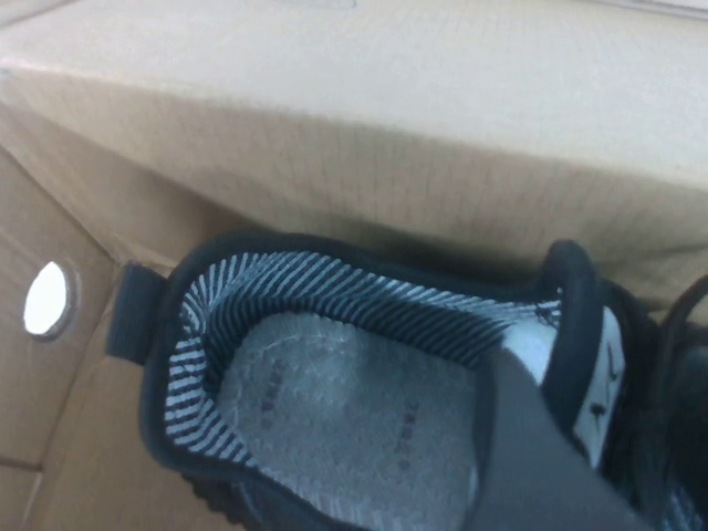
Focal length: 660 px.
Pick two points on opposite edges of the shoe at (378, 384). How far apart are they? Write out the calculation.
True size ~ 9.9 cm
Edge pixels: (144, 378), (625, 391)
Size in pixels = sqrt((625 - 144)**2 + (391 - 378)**2) = 481 px
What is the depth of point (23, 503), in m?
0.227
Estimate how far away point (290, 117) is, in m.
0.145
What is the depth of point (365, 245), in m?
0.185
